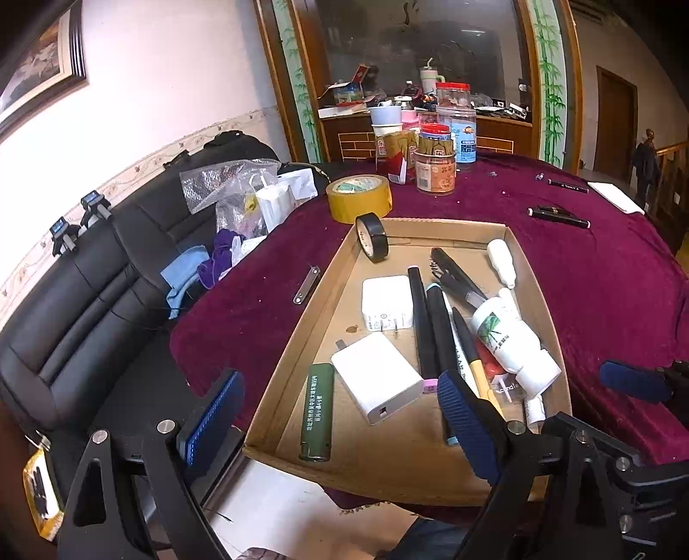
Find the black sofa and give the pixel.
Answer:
(86, 310)

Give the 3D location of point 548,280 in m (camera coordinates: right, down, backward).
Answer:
(0.265, -0.020, -0.259)

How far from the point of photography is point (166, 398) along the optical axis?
62.8 cm

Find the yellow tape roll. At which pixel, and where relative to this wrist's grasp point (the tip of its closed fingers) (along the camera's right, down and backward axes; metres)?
[359, 198], offset (0.030, -0.187, -0.262)

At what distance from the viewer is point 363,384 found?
172 mm

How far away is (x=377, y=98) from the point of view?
1.228 metres

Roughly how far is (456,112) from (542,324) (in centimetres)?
53.8

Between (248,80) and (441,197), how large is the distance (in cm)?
173.7

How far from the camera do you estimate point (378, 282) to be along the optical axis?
25.3cm

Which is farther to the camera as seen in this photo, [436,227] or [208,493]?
[208,493]

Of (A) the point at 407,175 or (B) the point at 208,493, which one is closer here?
(A) the point at 407,175

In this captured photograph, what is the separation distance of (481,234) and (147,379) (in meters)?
0.981

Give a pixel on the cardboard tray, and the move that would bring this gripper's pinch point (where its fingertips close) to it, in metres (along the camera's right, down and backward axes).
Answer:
(387,470), offset (0.032, 0.081, -0.016)

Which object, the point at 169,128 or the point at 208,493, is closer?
the point at 208,493

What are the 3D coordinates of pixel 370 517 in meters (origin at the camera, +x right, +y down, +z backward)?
(0.099, 0.714, -0.631)

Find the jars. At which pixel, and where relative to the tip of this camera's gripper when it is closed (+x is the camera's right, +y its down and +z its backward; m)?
(435, 166), offset (0.174, -0.274, -0.288)

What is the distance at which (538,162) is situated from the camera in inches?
21.48

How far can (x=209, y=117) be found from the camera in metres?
1.154

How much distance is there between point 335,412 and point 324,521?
799 millimetres

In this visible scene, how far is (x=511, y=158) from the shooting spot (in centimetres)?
57.1

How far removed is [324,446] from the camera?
0.520ft
